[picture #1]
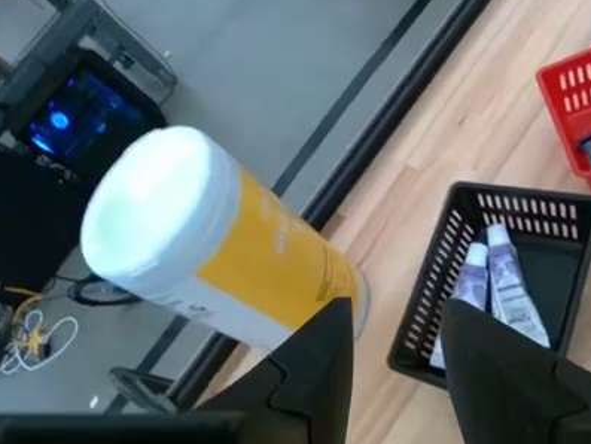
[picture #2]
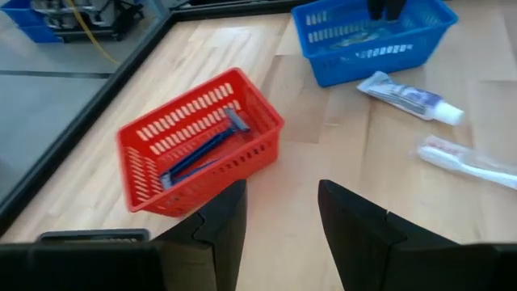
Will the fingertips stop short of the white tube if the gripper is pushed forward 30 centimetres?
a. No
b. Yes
a
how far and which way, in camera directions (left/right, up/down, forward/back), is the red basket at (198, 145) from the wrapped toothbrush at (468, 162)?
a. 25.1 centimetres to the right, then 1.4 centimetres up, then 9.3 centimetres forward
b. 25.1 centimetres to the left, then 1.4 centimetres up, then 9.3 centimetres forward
b
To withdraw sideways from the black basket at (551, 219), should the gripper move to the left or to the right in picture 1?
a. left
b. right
a
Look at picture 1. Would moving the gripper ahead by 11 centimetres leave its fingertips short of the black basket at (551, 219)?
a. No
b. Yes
b
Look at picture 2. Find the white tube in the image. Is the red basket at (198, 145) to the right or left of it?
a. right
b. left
b
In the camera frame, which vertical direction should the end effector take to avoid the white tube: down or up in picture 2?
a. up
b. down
b
